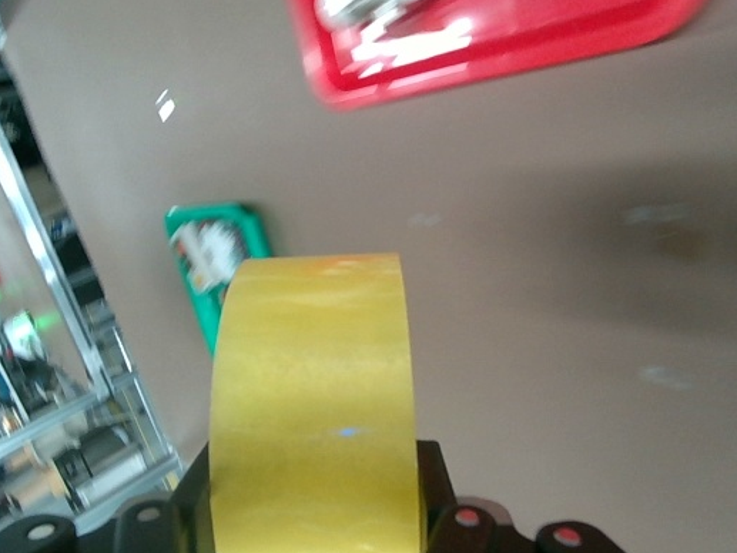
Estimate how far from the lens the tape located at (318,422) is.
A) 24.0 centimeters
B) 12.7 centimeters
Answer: B)
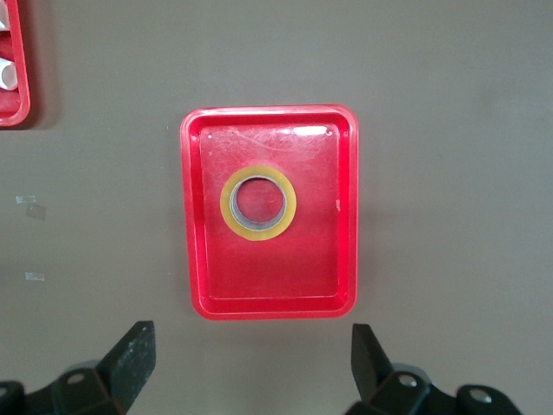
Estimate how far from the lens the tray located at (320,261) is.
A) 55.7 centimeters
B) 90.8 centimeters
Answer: A)
